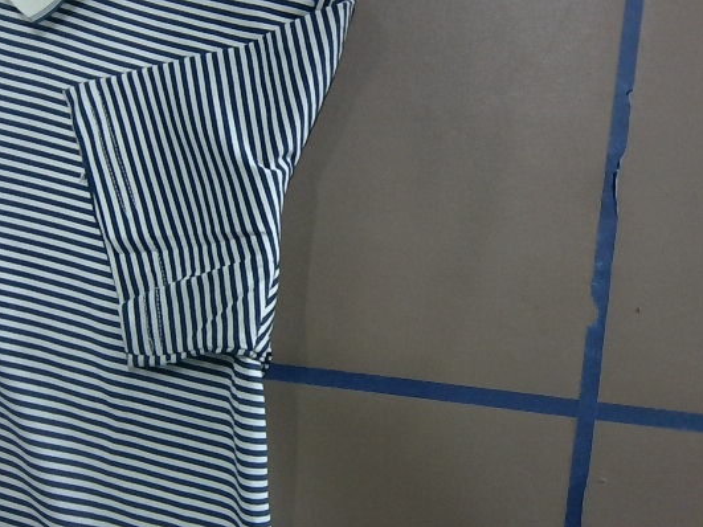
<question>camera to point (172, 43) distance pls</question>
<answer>35.3 centimeters</answer>
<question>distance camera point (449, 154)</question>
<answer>34.2 centimeters</answer>
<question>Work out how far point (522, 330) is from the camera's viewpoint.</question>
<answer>33.5 centimeters</answer>
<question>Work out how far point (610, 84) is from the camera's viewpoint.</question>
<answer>33.8 centimeters</answer>
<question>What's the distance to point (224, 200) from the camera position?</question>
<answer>33.4 centimeters</answer>
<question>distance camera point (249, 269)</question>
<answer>32.8 centimeters</answer>
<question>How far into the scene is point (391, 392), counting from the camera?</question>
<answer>33.9 centimeters</answer>
